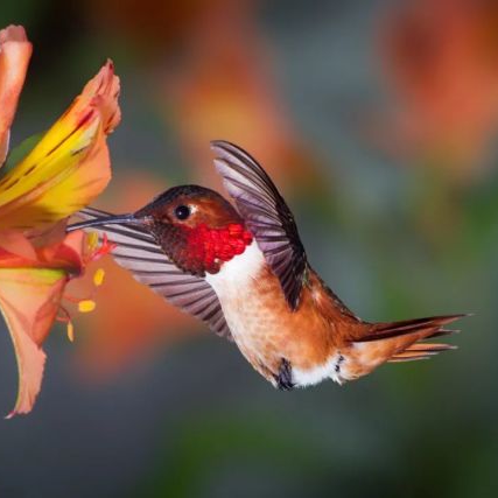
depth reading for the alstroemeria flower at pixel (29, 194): 0.314 m
